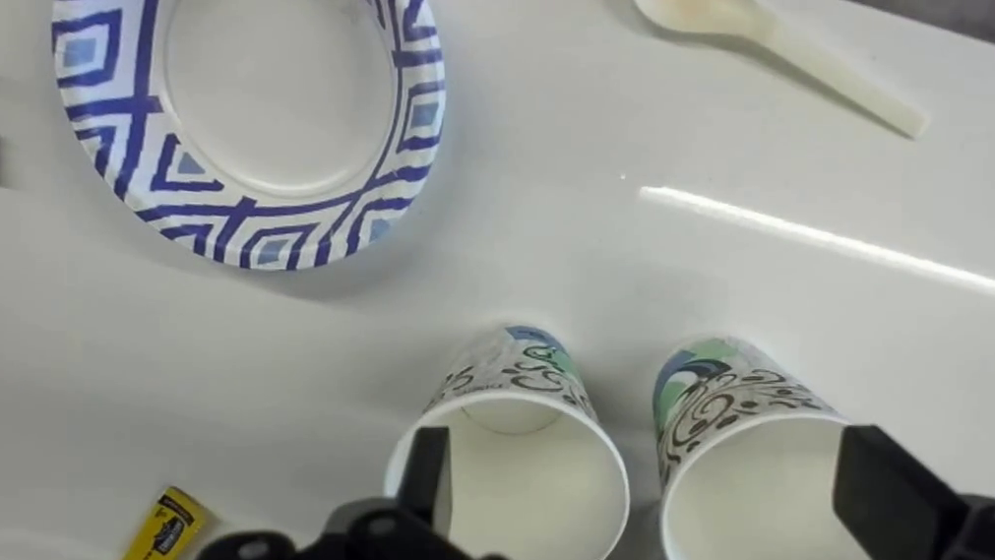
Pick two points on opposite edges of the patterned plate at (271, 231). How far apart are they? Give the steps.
Actual span ≈ 14.7 cm
Edges: (75, 135), (443, 135)
Span in the image = 443 - 75 = 368 px
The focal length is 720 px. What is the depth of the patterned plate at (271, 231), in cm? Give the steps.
Depth = focal length * actual span / span in the image = 720 * 14.7 / 368 = 28.8 cm
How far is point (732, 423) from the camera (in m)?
0.246
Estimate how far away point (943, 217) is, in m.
0.327
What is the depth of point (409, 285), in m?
0.346
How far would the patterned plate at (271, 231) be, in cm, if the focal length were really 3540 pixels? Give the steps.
Depth = focal length * actual span / span in the image = 3540 * 14.7 / 368 = 141.4 cm
